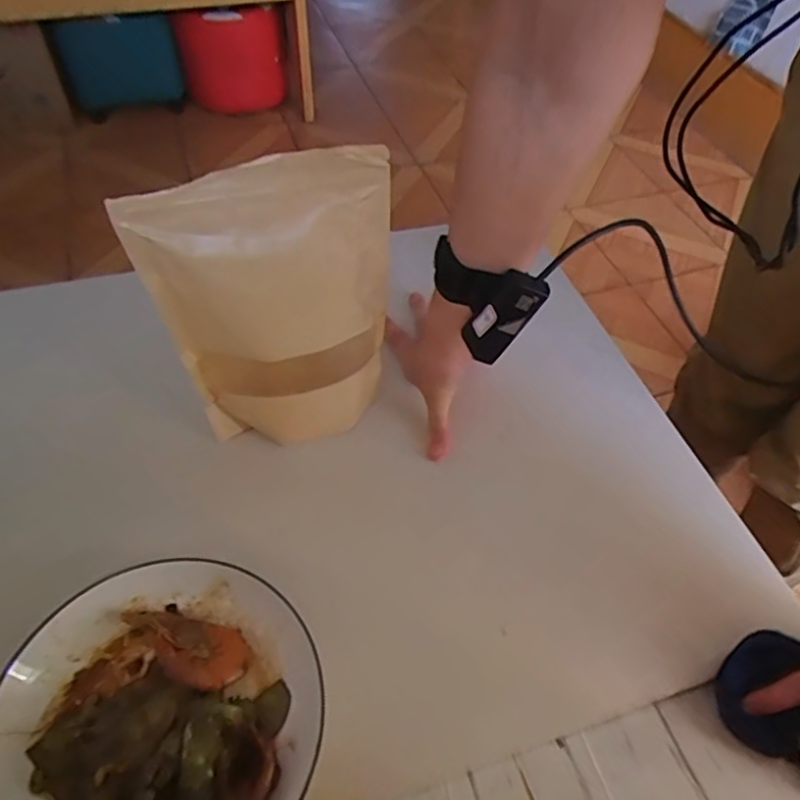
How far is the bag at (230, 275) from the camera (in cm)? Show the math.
Endpoints: (277, 154), (277, 443)
Real size ~ 21.6 cm
Size in pixels = 443 - 154 = 289 px
Focal length ~ 620 px
Depth = focal length * real size / size in pixels = 620 * 21.6 / 289 = 46.3 cm
